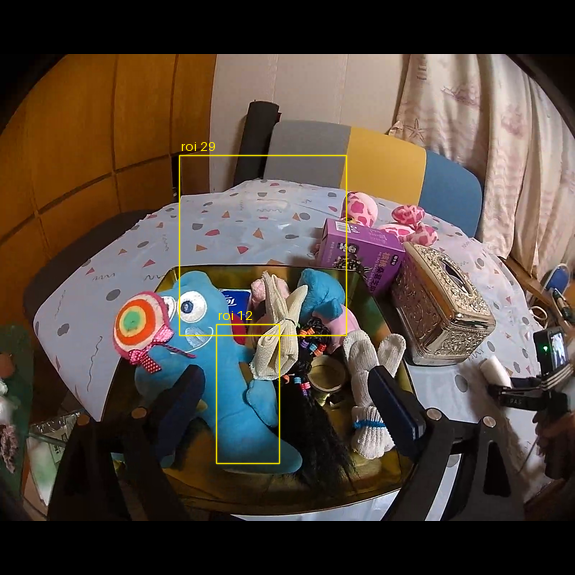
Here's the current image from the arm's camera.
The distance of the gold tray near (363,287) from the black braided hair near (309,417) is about one hundred eighty-five millimetres.
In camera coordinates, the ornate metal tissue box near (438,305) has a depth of two hundred fifteen millimetres.
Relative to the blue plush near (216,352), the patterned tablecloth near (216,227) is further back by three hundred twenty-one millimetres.
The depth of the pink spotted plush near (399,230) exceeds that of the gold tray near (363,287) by ninety-two millimetres.
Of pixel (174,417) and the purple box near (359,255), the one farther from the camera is the purple box near (359,255).
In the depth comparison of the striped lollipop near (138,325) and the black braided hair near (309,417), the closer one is the striped lollipop.
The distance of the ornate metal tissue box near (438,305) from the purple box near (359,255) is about one hundred twenty-eight millimetres.
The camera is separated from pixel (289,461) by one hundred thirty-eight millimetres.
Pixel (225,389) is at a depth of one hundred fifty-nine millimetres.
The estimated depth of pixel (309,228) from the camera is five hundred fourteen millimetres.
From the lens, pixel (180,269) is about two hundred eighty-eight millimetres away.
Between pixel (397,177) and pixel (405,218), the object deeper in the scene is pixel (397,177).
